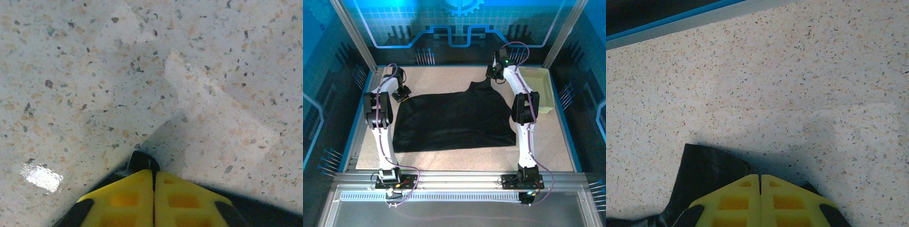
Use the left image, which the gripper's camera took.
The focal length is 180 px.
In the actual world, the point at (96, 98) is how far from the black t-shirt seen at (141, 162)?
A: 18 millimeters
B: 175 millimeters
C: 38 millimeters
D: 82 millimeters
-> C
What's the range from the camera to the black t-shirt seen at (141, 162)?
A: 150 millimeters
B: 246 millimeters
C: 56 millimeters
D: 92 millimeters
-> D
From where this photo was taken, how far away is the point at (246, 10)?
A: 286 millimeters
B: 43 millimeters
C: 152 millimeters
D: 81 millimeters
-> D
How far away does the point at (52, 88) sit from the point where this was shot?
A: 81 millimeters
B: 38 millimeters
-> A
